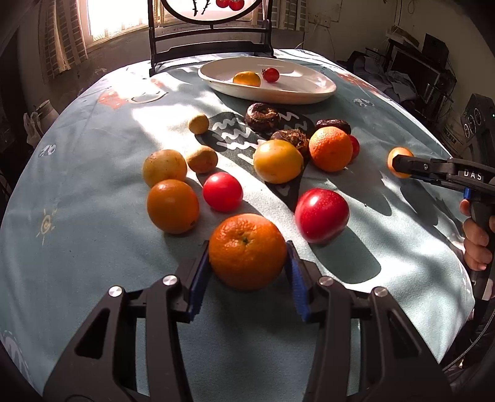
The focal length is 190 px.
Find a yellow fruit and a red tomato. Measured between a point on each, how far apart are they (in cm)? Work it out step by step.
Yellow fruit: at (277, 161), depth ≈ 14.5 cm
Red tomato: at (222, 190), depth ≈ 13.5 cm
Offset across the image ≈ 4.7 cm
Depth offset = 14.5 − 13.5 = 1.0 cm
Total distance = √(offset across the image² + depth offset²) = √(4.7² + 1.0²) = 4.8 cm
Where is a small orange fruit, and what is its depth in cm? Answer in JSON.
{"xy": [248, 249], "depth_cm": 9.3}
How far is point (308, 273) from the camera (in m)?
0.084
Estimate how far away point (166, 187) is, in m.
0.119
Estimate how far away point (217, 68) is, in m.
0.326
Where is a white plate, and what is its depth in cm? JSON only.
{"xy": [299, 85], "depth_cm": 32.4}
